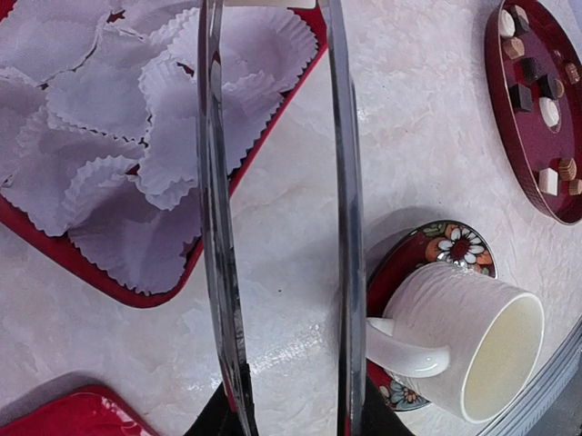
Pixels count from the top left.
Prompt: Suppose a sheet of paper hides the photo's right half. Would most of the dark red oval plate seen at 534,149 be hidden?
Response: Yes.

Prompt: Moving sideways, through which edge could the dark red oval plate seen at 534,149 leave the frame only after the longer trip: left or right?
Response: Left.

